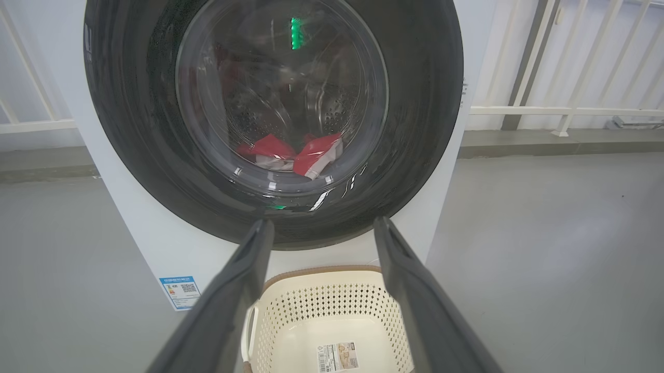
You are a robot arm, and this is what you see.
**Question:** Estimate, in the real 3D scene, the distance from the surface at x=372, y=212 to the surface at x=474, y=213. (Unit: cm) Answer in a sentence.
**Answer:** Measured in 3D, the distance from the surface at x=372, y=212 to the surface at x=474, y=213 is 65.8 cm.

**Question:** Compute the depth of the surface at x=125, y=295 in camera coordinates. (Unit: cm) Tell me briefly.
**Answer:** The depth of the surface at x=125, y=295 is 64.3 cm.

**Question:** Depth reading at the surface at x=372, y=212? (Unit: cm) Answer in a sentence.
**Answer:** From the look of it, the surface at x=372, y=212 is 44.5 cm from the camera.

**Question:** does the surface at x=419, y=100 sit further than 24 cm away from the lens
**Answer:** yes

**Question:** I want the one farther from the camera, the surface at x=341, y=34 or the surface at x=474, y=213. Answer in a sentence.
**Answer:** Measured from the camera, the farther of the surface at x=341, y=34 and the surface at x=474, y=213 is the surface at x=474, y=213.

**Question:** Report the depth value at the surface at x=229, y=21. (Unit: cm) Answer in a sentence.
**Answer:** The distance from the camera to the surface at x=229, y=21 is 33.6 cm.

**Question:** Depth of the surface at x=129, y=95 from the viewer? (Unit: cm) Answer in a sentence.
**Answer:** The z-distance from the camera to the surface at x=129, y=95 is 32.4 cm.

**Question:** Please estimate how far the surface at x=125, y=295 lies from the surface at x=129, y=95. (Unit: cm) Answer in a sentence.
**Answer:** The distance of the surface at x=125, y=295 from the surface at x=129, y=95 is about 59.0 cm.

